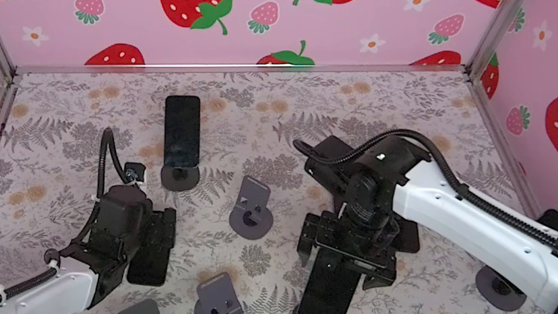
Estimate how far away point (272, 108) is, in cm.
116.0
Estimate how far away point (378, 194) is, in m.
0.572
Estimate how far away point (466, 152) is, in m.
1.078
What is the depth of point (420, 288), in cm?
88.7
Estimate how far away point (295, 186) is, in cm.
102.8
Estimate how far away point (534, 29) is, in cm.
105.9
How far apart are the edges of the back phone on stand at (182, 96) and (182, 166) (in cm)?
14.0
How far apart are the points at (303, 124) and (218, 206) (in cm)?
28.9
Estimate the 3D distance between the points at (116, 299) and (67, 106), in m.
0.481
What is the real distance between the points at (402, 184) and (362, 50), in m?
0.748
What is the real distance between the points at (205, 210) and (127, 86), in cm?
39.3
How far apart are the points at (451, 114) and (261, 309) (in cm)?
65.0
